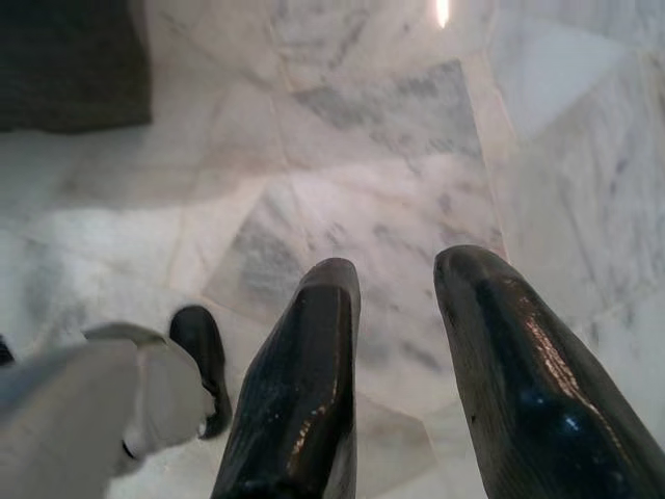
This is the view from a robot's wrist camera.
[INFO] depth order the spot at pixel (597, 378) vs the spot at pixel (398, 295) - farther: the spot at pixel (398, 295)
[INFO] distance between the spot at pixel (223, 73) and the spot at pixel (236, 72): 19 mm
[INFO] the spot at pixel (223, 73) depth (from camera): 626 mm
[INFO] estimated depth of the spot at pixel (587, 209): 699 mm
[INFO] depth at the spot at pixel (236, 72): 629 mm
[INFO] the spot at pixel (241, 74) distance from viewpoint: 630 mm
